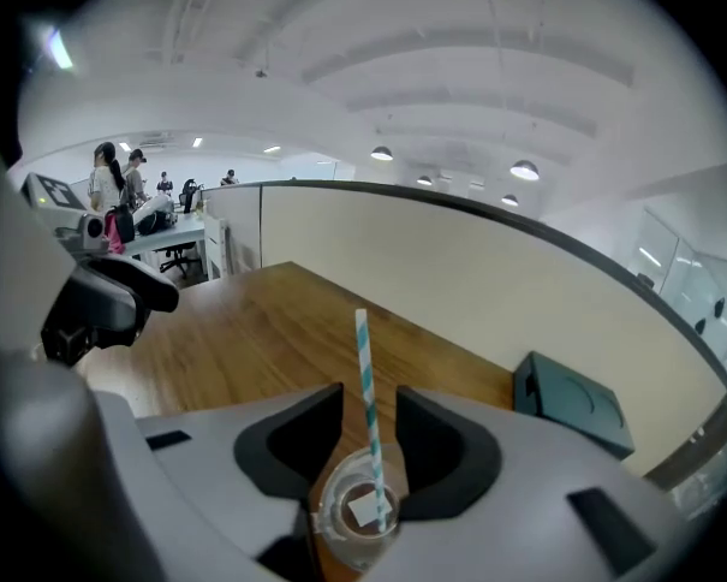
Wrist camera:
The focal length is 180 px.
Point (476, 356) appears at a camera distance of 32.3 cm.
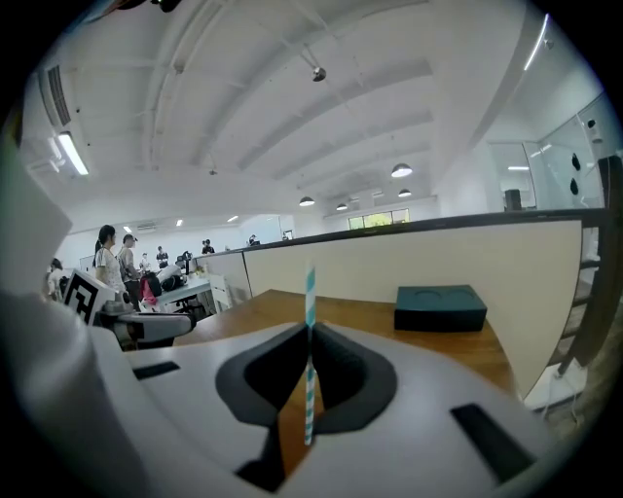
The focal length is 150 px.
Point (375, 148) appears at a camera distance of 352.3 cm.
